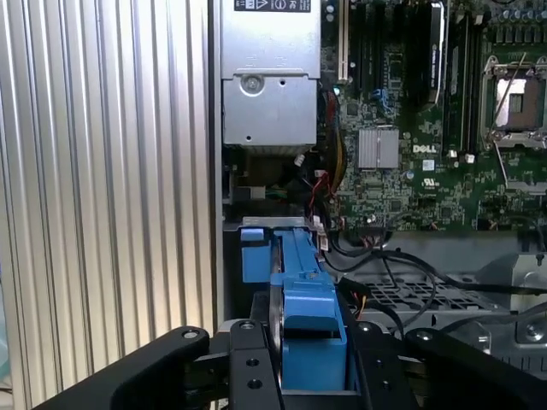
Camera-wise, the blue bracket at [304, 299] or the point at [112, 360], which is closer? blue bracket at [304, 299]
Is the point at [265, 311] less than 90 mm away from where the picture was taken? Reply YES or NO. NO
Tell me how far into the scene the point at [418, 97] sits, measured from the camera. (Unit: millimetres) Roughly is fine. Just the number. 327
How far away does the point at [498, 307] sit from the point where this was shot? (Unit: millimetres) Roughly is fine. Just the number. 317
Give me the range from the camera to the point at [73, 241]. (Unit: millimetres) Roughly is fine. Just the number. 406
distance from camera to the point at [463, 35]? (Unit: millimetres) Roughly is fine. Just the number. 352
